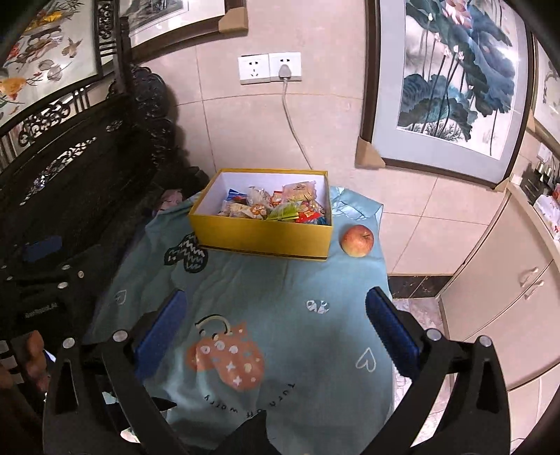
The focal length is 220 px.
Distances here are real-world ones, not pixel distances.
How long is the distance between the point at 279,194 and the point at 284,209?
0.399 ft

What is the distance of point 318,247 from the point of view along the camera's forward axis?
0.471m

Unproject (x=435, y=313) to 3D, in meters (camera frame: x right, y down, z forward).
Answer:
(1.012, 0.544, 1.025)

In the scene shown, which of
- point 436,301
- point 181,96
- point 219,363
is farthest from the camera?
point 436,301

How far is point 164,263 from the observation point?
513 millimetres

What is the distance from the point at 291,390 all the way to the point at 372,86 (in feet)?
2.251

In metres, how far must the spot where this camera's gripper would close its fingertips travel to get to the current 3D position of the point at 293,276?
0.362

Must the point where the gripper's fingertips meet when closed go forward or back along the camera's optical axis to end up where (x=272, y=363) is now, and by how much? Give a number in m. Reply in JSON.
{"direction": "forward", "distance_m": 0.210}

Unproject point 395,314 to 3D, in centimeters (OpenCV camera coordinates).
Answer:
(5.4, 3.9, 8.3)

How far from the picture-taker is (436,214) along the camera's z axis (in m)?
0.697

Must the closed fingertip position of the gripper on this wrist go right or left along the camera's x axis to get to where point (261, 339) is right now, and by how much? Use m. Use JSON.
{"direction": "left", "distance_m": 0.033}

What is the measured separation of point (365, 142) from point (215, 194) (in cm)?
45.3

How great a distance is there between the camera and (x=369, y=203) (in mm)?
626

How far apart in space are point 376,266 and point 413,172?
0.376 m

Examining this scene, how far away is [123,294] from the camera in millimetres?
427

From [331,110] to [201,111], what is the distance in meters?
0.391

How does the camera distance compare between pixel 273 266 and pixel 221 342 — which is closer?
pixel 221 342

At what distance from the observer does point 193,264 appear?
1.692ft

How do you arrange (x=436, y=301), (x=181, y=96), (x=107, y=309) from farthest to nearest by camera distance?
1. (x=436, y=301)
2. (x=181, y=96)
3. (x=107, y=309)

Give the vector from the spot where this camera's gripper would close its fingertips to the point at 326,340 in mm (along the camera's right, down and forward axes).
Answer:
(93, 178, 237)

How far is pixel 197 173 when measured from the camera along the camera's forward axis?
65.2cm

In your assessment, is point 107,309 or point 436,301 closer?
point 107,309

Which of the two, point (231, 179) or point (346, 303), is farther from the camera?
point (231, 179)

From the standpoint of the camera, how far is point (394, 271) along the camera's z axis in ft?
3.220

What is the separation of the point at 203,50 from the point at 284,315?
2.361 feet

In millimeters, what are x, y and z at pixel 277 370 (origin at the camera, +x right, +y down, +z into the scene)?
(0, 256, 329)

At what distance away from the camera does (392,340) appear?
77 mm
